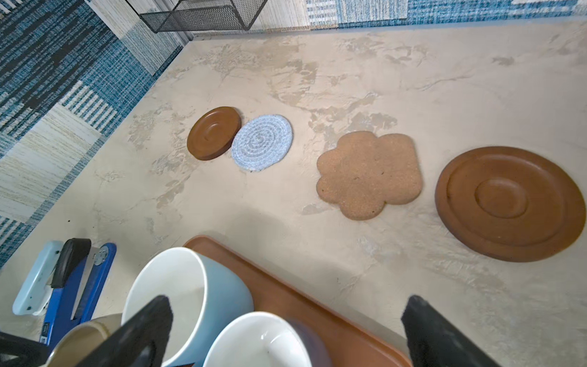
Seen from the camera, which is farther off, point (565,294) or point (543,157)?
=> Point (543,157).
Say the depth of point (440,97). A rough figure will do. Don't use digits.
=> Thirteen inches.
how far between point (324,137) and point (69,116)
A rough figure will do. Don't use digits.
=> Twenty-five inches.
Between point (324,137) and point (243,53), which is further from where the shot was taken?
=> Point (243,53).
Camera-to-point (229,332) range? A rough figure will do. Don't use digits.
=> Seven inches.
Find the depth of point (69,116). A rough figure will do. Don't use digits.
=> Twenty-two inches.
